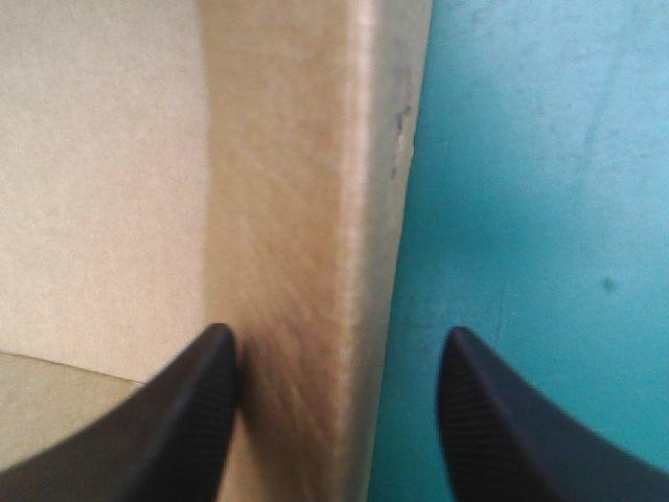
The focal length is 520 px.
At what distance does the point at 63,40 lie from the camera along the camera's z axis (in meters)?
0.19

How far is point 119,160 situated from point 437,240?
12.0 cm

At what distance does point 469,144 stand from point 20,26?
165 mm

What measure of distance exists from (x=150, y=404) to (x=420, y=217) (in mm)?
112

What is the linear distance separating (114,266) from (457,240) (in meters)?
0.13

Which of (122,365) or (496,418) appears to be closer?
(496,418)

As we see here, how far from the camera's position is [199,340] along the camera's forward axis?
0.11 meters

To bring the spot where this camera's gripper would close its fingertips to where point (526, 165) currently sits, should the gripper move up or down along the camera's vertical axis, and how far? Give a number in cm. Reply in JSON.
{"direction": "up", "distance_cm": 5.1}

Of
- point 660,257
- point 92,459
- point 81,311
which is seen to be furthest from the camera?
point 81,311

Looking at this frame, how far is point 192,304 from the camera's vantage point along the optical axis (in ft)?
0.66

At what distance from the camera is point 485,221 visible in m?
0.17

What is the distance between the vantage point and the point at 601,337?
0.17 m

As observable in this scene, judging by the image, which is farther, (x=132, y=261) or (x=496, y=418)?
(x=132, y=261)

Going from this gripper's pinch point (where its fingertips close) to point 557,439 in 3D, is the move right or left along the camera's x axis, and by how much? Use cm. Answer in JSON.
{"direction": "right", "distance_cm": 3.1}

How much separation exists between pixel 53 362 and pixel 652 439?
0.23 meters

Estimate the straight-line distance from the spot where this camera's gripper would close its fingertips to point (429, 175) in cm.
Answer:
7.4

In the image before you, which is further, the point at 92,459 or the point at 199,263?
the point at 199,263

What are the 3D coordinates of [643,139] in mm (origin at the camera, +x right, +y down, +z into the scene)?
(90, -25, 152)

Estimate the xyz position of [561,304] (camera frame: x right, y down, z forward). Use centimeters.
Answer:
(7.5, 2.5, 16.9)

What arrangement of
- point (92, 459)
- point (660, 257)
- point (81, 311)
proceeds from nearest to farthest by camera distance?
point (92, 459) → point (660, 257) → point (81, 311)

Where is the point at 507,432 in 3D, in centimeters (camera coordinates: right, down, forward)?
(2.7, 3.2, 8.0)

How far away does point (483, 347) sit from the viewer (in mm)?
108

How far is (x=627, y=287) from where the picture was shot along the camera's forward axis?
0.16m

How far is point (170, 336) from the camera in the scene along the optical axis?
20.7cm

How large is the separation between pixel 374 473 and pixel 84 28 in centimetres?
19.7

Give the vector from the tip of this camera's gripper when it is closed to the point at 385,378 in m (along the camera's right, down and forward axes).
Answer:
(0.018, 0.024, 0.070)

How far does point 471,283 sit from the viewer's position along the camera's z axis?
175 mm
